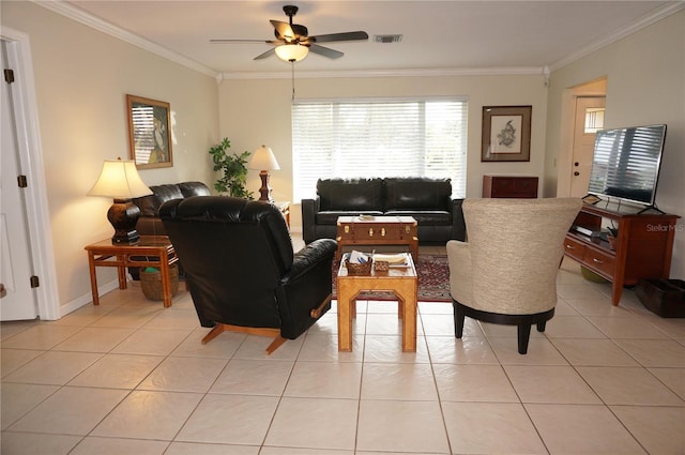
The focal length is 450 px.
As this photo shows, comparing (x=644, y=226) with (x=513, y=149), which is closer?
(x=644, y=226)

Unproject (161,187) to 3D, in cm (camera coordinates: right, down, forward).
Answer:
(-199, -43, 498)

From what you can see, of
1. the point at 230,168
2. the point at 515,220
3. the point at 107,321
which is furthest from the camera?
the point at 230,168

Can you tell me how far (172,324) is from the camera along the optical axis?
3580mm

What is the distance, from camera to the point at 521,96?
6.98 metres

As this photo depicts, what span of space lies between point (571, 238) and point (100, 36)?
16.5 feet

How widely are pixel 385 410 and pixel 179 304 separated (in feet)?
7.81

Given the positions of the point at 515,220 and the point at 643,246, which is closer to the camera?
the point at 515,220

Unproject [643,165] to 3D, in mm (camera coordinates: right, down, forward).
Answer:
(2622, -540, 3953)

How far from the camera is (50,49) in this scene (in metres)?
3.64

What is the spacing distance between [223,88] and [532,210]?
590cm

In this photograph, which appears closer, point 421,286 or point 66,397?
point 66,397

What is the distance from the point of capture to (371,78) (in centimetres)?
709

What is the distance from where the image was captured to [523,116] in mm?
7016

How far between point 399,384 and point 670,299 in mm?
2428

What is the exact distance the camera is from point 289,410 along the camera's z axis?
2396 millimetres

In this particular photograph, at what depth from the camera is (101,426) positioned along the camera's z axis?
89.0 inches

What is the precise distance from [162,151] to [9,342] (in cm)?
278

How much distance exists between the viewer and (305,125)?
7.32 meters

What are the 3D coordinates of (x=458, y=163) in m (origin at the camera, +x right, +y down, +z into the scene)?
(1.86, -1.03, 7.27)

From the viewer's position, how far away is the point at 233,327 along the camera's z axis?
3.21 m

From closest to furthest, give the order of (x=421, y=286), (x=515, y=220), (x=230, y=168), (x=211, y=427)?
1. (x=211, y=427)
2. (x=515, y=220)
3. (x=421, y=286)
4. (x=230, y=168)

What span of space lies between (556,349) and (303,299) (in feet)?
5.73
